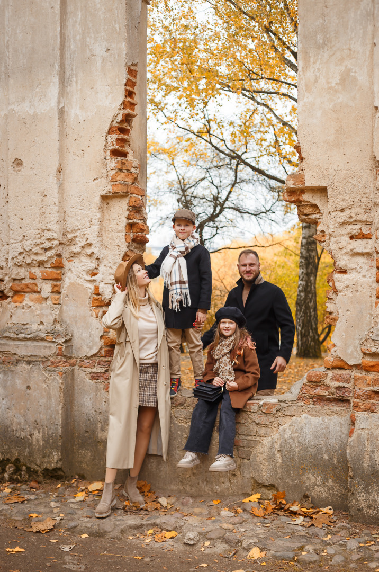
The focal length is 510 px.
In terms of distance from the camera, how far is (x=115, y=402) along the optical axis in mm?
4371

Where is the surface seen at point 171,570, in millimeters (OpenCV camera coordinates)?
(-124, 1932, 3439)

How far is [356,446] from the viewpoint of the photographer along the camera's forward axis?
3977 mm

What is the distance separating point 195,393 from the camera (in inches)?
175

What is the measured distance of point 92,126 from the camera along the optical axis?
505 centimetres

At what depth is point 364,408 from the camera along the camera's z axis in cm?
401

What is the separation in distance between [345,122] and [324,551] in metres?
3.31

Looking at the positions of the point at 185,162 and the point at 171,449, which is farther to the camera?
the point at 185,162

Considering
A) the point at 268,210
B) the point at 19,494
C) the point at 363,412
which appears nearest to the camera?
the point at 363,412

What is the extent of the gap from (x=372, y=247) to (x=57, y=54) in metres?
3.62

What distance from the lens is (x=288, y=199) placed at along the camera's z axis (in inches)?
178

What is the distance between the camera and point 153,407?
4512mm

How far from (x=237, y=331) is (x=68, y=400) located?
1873 millimetres

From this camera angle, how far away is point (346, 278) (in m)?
4.25

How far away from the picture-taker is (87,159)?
508cm

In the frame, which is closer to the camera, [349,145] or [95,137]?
[349,145]

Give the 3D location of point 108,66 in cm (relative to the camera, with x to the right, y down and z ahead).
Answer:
(-80, -216, 499)

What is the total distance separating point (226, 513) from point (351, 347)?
5.61 ft

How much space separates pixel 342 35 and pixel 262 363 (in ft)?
9.50

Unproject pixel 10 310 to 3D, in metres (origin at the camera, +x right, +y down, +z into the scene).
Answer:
(-1.90, 0.26, 5.39)

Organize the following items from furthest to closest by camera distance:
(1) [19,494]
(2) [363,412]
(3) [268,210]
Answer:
(3) [268,210]
(1) [19,494]
(2) [363,412]

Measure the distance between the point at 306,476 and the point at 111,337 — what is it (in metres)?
2.18

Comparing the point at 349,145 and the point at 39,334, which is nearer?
the point at 349,145
